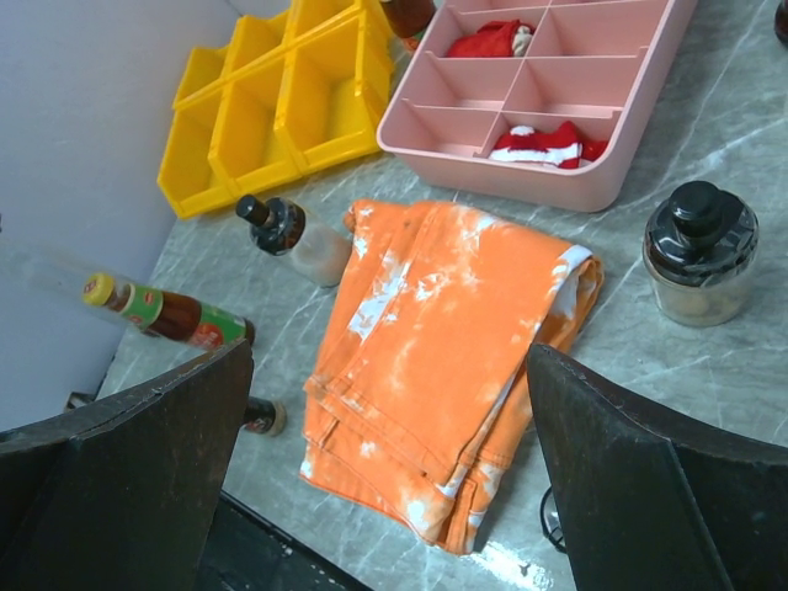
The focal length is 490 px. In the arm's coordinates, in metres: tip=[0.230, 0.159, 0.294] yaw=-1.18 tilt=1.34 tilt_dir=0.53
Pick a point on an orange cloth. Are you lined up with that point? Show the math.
Orange cloth: pixel (431, 369)
Where the gripper would land if lowered straight down: (589, 449)
Error right in the picture ≈ -0.117 m
Error up in the picture ≈ 0.070 m
Picture right, in the arm's axes = (cos(yaw), sin(yaw)) = (cos(-1.18), sin(-1.18)) = (0.381, -0.925)
Picture up, in the arm's axes = (-sin(yaw), cos(yaw)) = (0.925, 0.381)
Move = error right * picture right + error up * picture up = -0.117 * (0.381, -0.925) + 0.070 * (0.925, 0.381) = (0.020, 0.135) m
New position = tip + move = (0.230, 0.159) + (0.020, 0.135) = (0.250, 0.294) m
Length of the move = sqrt(0.020^2 + 0.135^2) = 0.136 m
Lined up (within 0.02 m)? 0.136 >= 0.02, so no
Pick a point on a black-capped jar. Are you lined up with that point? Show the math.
Black-capped jar: pixel (699, 253)
Where the gripper would land if lowered straight down: (589, 449)
Error right in the picture ≈ 0.098 m
Error up in the picture ≈ 0.091 m
Picture right, in the arm's axes = (cos(yaw), sin(yaw)) = (cos(-1.18), sin(-1.18)) = (0.381, -0.925)
Picture up, in the arm's axes = (-sin(yaw), cos(yaw)) = (0.925, 0.381)
Move = error right * picture right + error up * picture up = 0.098 * (0.381, -0.925) + 0.091 * (0.925, 0.381) = (0.122, -0.056) m
New position = tip + move = (0.230, 0.159) + (0.122, -0.056) = (0.352, 0.103) m
Length of the move = sqrt(0.122^2 + (-0.056)^2) = 0.134 m
Lined up (within 0.02 m)? 0.134 >= 0.02, so no
